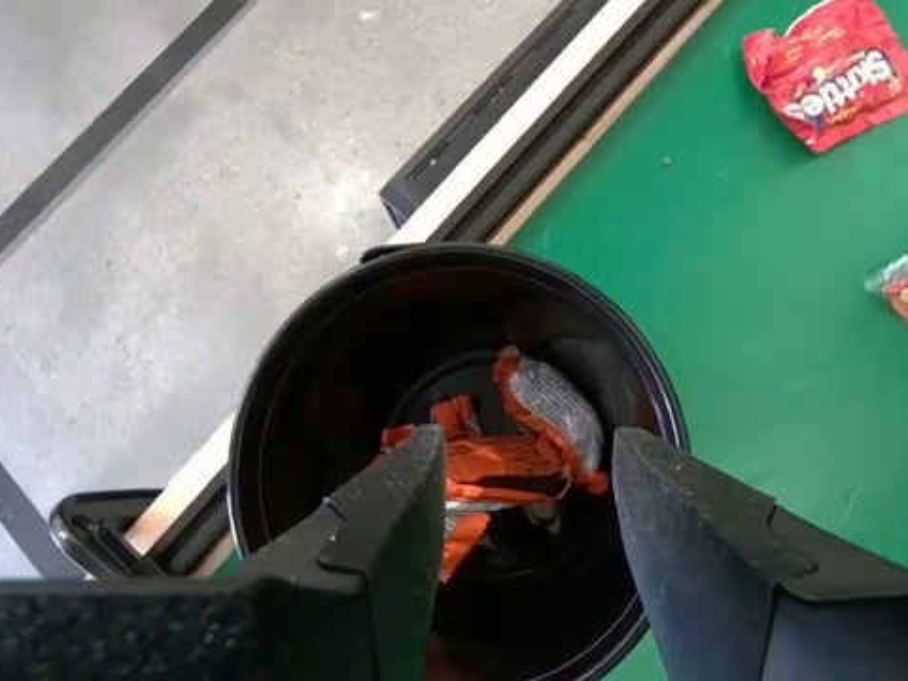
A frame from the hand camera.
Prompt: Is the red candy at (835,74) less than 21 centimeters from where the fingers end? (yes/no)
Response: No.

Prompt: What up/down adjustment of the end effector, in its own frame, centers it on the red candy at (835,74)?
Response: Up by 7.9 centimeters.

